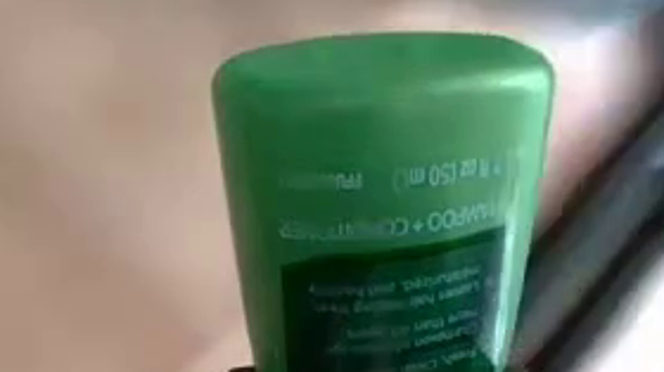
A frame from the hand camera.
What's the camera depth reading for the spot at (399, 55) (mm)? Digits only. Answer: 91
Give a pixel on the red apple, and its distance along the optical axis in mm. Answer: no red apple visible
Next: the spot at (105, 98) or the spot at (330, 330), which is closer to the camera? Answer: spot at (330, 330)
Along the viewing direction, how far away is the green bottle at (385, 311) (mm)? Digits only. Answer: 88
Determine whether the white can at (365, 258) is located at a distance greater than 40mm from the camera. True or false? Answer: no white can in this image
